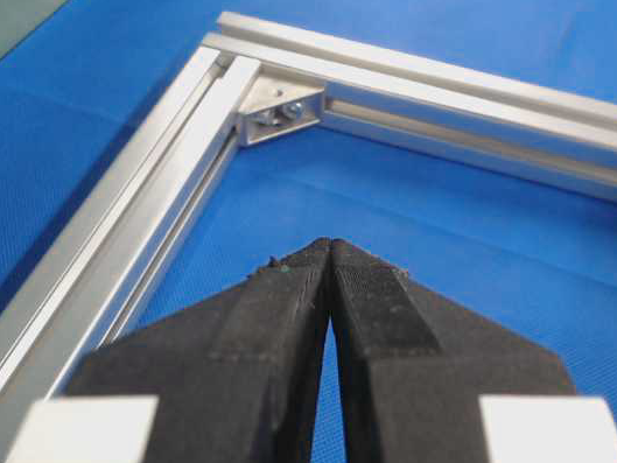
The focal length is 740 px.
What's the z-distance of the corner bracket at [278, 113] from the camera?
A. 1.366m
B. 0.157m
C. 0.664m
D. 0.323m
D. 0.323m
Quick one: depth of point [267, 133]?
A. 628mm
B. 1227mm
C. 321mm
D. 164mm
C. 321mm
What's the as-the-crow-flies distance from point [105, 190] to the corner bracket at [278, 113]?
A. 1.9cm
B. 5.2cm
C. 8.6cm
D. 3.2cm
C. 8.6cm
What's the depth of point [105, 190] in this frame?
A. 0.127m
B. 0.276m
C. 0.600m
B. 0.276m
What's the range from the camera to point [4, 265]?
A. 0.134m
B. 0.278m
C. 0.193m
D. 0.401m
B. 0.278m
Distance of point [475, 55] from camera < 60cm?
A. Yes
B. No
A. Yes
